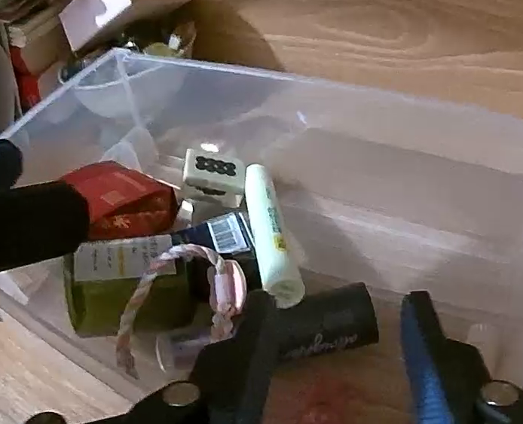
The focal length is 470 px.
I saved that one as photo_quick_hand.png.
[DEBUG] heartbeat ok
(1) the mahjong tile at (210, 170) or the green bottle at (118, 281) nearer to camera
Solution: green bottle
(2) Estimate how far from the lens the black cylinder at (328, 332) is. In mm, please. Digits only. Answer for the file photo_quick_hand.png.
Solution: 171
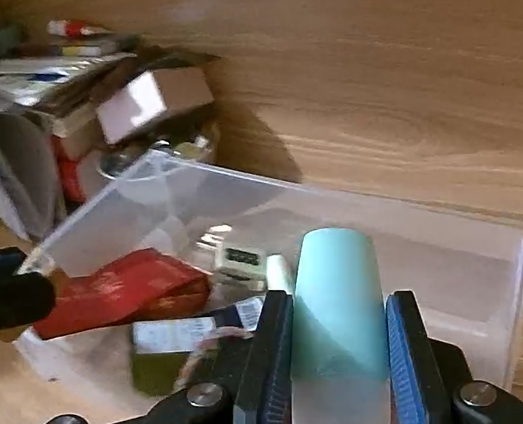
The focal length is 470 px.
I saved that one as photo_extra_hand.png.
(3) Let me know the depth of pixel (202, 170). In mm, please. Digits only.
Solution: 307
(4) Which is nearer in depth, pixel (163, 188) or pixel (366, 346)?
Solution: pixel (366, 346)
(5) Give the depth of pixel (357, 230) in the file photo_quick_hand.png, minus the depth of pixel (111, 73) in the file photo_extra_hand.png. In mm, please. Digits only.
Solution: -102
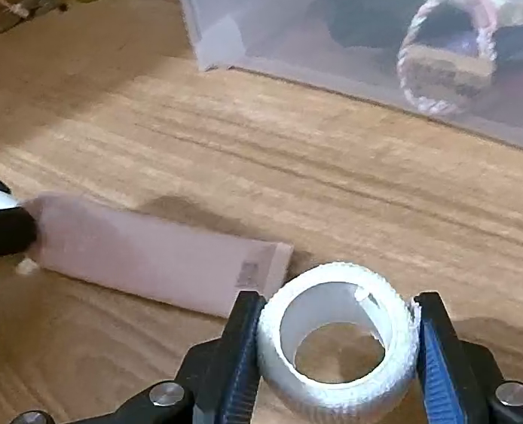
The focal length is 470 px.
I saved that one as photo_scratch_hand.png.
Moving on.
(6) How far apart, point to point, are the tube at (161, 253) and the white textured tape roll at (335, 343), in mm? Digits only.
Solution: 71
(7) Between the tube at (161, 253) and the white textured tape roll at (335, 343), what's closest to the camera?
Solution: white textured tape roll
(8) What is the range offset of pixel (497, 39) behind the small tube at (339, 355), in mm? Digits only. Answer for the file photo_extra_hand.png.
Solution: 157
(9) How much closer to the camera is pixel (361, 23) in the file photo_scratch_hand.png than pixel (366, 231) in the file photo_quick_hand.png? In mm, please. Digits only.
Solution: 50
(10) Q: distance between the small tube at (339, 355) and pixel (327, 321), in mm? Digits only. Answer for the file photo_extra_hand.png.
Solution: 10
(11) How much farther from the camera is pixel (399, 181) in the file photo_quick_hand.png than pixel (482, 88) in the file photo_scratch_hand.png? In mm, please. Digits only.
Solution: 46
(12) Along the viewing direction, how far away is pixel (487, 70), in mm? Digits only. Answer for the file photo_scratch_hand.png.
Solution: 169
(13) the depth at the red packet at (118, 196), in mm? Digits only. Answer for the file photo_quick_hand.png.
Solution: 225
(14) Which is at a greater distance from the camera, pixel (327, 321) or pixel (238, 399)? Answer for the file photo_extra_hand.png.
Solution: pixel (327, 321)
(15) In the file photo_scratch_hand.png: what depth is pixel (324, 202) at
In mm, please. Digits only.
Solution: 188
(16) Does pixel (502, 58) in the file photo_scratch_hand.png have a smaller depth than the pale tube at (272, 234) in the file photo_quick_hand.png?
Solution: yes
